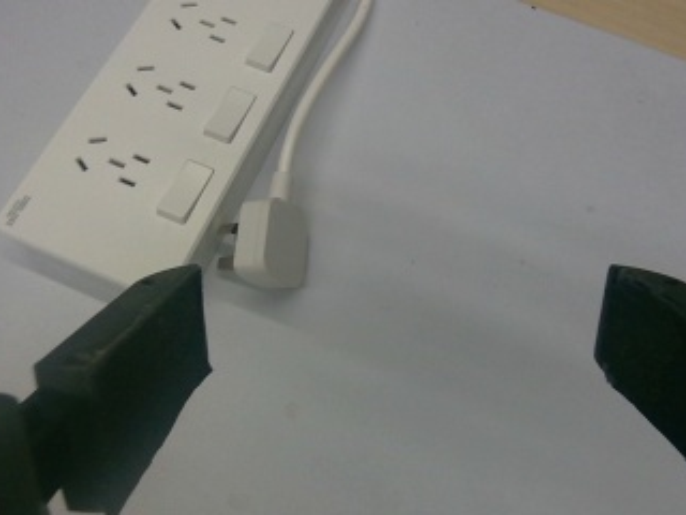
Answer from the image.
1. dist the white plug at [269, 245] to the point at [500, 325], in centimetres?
11.6 cm
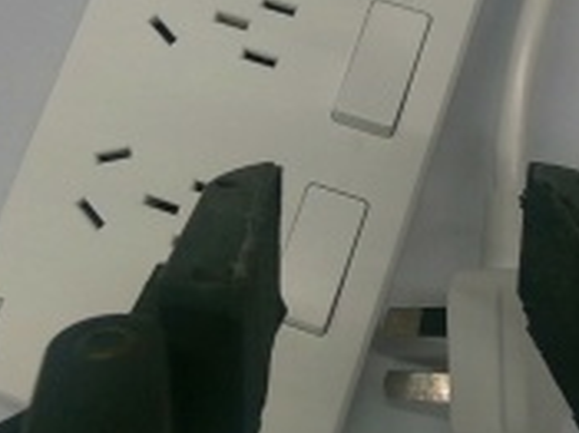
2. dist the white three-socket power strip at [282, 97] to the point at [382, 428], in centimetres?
8.0 cm
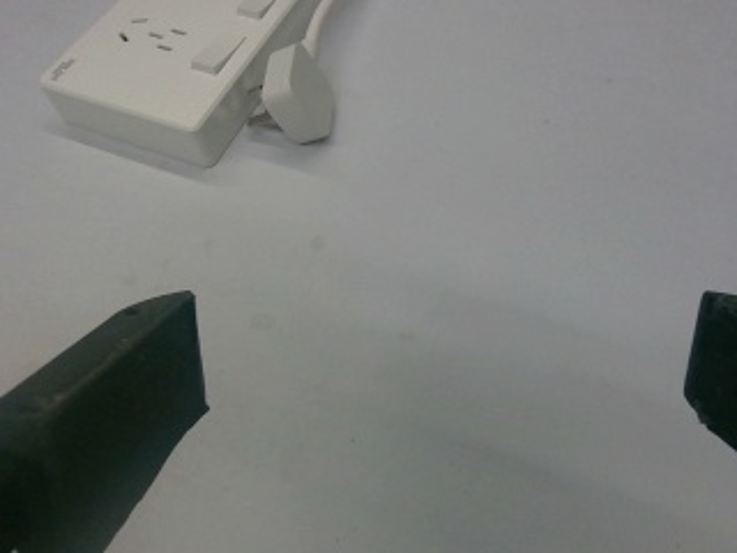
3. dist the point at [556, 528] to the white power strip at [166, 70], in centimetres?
25.4 cm
